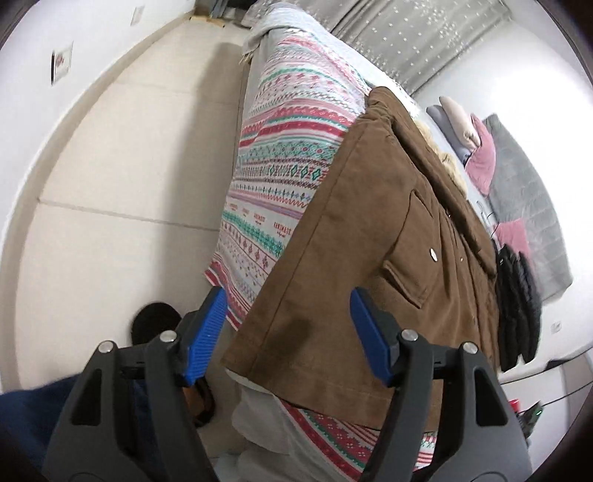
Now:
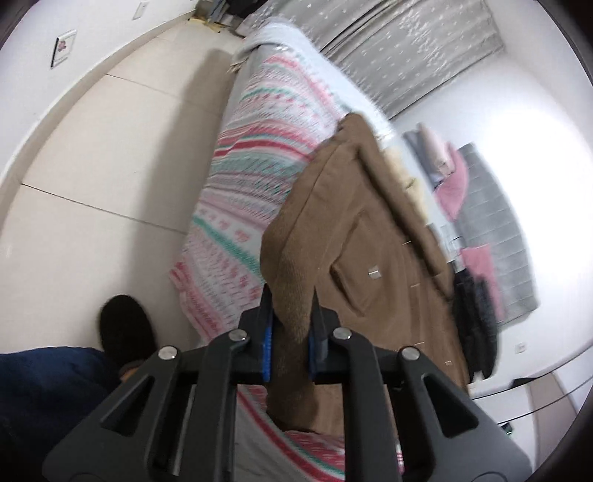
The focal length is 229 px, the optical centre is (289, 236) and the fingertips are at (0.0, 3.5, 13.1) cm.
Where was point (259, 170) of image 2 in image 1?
[293, 155]
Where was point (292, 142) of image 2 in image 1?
[326, 121]
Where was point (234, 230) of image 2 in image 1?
[271, 222]
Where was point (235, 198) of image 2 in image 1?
[269, 188]
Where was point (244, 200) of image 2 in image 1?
[280, 189]
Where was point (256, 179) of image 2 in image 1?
[291, 165]
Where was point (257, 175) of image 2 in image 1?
[290, 160]
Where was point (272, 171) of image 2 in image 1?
[308, 154]
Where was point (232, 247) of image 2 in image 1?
[271, 241]
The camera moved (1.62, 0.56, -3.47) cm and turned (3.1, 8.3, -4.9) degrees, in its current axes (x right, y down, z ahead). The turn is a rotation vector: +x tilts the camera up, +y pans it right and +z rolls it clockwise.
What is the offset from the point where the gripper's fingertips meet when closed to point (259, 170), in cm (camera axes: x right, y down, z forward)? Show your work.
In image 1: (293, 155)
Lens distortion: small
Without the rotation = (293, 155) rotated by (-3.1, -8.3, 4.9) degrees = (266, 167)
Disparity in x = 266 − 259 = 7 px, too small to triangulate
Depth by eye ≈ 30.9 cm
Right of the camera ≈ -4.2 cm
Down from the camera ≈ -9.2 cm
From the fingertips = (right, down, depth) − fingertips = (-4.2, -9.2, 30.9) − (0.0, 3.5, 13.1) = (-4.2, -12.7, 17.8) cm
Between the fingers? no
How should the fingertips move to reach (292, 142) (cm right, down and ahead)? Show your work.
In image 1: (326, 121)
Lens distortion: too large to triangulate
Depth by eye ≈ 30.9 cm
Right of the camera ≈ 0.4 cm
Down from the camera ≈ -13.5 cm
From the fingertips = (right, down, depth) − fingertips = (0.4, -13.5, 30.9) − (0.0, 3.5, 13.1) = (0.4, -17.0, 17.8) cm
Between the fingers? no
